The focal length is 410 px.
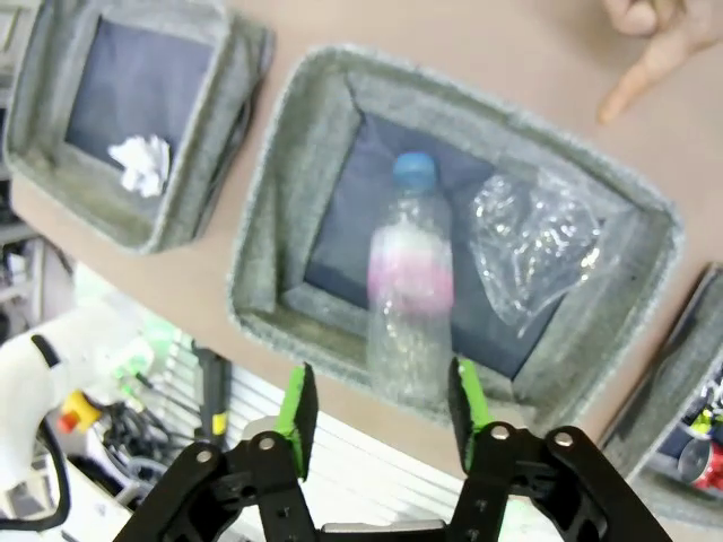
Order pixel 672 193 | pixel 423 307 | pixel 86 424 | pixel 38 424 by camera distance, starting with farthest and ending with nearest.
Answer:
1. pixel 86 424
2. pixel 38 424
3. pixel 672 193
4. pixel 423 307

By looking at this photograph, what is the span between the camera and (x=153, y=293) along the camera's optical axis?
1.383 feet

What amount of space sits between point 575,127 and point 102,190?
467 mm

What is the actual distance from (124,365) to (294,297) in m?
0.396

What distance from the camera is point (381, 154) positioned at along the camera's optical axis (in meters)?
0.318

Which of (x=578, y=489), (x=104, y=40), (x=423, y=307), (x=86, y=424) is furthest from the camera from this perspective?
(x=86, y=424)

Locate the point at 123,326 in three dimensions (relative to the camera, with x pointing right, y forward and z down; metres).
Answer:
(-0.374, 0.580, 0.068)

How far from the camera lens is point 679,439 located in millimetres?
316

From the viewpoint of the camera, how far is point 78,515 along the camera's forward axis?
66.8 cm

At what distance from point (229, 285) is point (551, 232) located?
0.826 feet

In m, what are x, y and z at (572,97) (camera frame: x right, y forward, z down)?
(0.169, 0.276, -0.148)

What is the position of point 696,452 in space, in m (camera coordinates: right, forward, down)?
(0.368, 0.314, 0.184)

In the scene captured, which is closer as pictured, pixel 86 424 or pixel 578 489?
pixel 578 489

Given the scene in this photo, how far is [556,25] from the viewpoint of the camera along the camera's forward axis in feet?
0.857

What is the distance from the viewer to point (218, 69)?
26.4cm

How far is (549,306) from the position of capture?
322mm

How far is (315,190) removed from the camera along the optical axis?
331mm

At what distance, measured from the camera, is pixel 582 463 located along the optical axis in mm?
84

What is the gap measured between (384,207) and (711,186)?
295 millimetres

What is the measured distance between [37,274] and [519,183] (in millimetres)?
2176

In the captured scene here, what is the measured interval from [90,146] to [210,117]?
0.218 metres

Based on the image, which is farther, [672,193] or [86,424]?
[86,424]

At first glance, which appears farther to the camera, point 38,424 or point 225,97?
point 38,424
